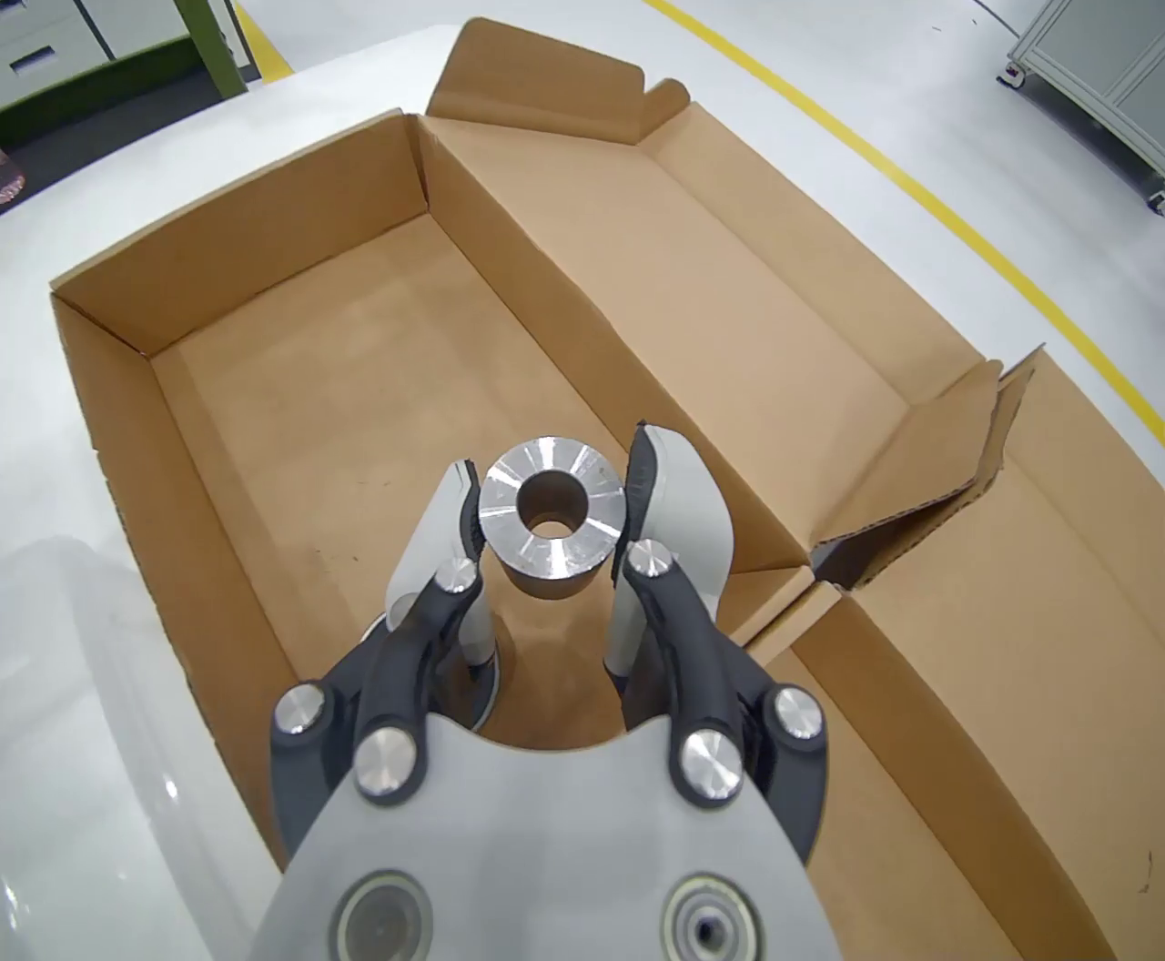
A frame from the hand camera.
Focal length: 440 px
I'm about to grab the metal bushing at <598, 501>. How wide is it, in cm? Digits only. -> 3.8
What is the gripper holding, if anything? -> The gripper is holding a round metal part with a hole through its centre.
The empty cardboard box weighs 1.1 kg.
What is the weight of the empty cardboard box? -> The empty cardboard box weighs 1.1 kg.
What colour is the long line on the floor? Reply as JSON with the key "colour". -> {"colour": "yellow"}
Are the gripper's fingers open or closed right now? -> The gripper is partly open, with its fingers closed around an object.
